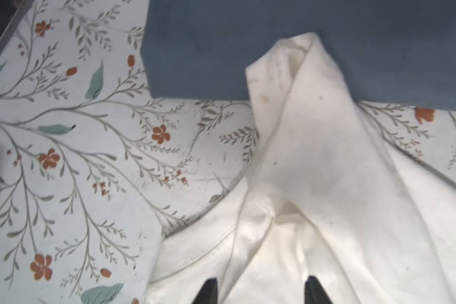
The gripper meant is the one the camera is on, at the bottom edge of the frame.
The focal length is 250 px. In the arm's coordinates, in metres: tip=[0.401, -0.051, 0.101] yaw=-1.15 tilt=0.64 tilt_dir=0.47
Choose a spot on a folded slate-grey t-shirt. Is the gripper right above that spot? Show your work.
Folded slate-grey t-shirt: at (326, 7)
Where the gripper would land: (261, 251)
Offset right in the picture ≈ 0.046 m
Offset up in the picture ≈ 0.154 m
Picture right, in the arm's axes = (cos(yaw), sin(yaw)) = (cos(-1.15), sin(-1.15)) = (0.408, -0.913)
Picture up, in the arm's axes = (-sin(yaw), cos(yaw)) = (0.913, 0.408)
Move = offset right * picture right + offset up * picture up = 0.046 * (0.408, -0.913) + 0.154 * (0.913, 0.408) = (0.159, 0.021) m
New position = tip + move = (0.401, -0.051) + (0.159, 0.021) = (0.560, -0.030) m
Distance to move = sqrt(0.159^2 + 0.021^2) = 0.160 m
Lined up (within 0.02 m)? 0.160 >= 0.02, so no
